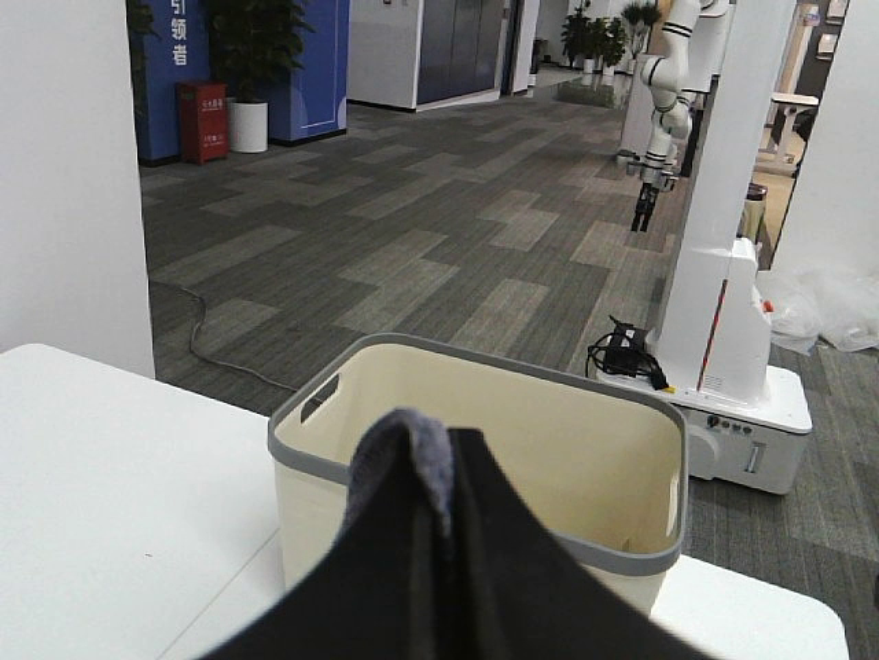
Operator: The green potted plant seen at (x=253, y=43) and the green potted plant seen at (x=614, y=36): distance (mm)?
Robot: About 3886 millimetres
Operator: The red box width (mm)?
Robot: About 361 millimetres
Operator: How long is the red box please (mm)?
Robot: About 568 millimetres
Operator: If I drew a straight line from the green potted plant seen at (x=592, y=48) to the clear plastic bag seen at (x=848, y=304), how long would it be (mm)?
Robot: About 4935 millimetres
